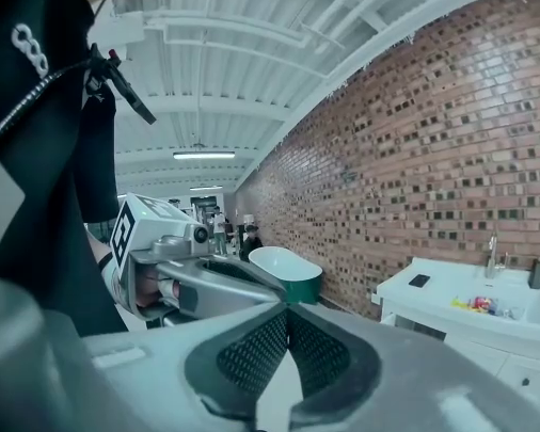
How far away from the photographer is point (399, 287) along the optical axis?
599 millimetres

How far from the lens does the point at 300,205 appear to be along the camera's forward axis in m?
2.22

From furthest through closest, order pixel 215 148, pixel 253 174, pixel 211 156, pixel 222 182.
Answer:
pixel 222 182 → pixel 253 174 → pixel 215 148 → pixel 211 156

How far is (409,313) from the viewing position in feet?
1.63

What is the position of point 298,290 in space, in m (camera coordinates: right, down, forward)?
(0.291, 0.798, 1.587)

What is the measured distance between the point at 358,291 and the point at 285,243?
1560 mm

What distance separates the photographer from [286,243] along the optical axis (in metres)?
2.71

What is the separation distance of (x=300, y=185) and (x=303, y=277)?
48.83 inches

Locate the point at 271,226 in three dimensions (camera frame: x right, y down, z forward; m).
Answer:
(0.030, 0.220, 3.294)

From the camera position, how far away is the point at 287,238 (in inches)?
104.45

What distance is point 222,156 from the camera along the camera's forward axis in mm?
3178

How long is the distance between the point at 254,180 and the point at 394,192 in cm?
360.3

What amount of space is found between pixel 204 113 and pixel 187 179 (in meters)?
3.91

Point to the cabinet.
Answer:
(491, 364)

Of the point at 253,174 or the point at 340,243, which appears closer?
the point at 340,243

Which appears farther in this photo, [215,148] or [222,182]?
[222,182]

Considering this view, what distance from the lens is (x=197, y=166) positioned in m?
4.96

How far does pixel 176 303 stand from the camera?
120mm
